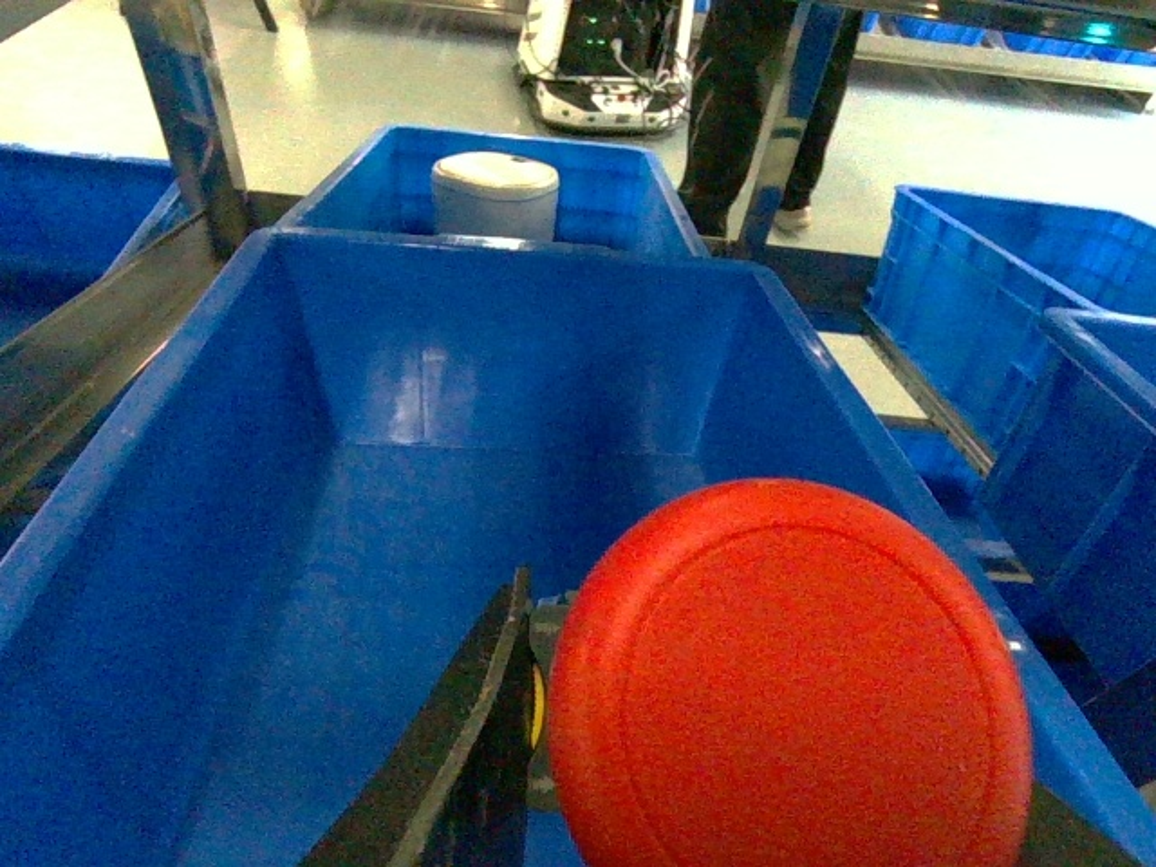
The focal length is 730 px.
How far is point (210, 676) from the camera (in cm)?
37.5
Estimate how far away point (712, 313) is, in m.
0.541
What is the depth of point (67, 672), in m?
0.252
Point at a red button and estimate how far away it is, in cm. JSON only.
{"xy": [790, 678], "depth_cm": 6.0}
